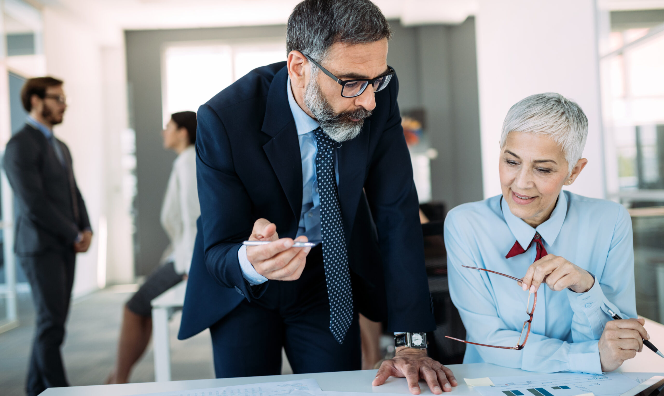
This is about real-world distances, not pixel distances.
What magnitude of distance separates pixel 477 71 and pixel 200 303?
21.1ft

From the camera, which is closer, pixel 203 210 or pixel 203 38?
pixel 203 210

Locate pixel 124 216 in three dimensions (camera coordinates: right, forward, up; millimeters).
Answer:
(-3167, 7098, -287)

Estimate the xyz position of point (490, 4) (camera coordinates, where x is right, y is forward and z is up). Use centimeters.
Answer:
(131, 386, 160)

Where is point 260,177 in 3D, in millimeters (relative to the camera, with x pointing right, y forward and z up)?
(-194, 1269, 55)

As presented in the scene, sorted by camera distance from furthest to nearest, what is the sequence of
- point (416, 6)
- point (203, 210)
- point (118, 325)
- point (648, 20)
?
1. point (416, 6)
2. point (118, 325)
3. point (648, 20)
4. point (203, 210)

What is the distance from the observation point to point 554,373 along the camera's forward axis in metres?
1.07

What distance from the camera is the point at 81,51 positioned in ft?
21.6

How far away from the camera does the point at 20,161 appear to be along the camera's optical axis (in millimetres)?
3043

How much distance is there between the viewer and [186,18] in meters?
6.94

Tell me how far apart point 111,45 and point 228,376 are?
7150 mm

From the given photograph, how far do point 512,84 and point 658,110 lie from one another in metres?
1.22

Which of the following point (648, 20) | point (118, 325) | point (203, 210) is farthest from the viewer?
point (118, 325)

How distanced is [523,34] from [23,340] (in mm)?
4949

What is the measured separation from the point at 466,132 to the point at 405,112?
1017 millimetres

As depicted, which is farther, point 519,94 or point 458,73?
point 458,73

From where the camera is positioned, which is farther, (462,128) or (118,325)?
(462,128)

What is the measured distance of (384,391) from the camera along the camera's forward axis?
0.97m

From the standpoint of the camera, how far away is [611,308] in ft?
3.75

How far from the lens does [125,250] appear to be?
280 inches

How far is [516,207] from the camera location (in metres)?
1.32

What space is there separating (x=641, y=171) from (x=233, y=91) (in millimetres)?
2231

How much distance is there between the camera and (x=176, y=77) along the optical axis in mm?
7281
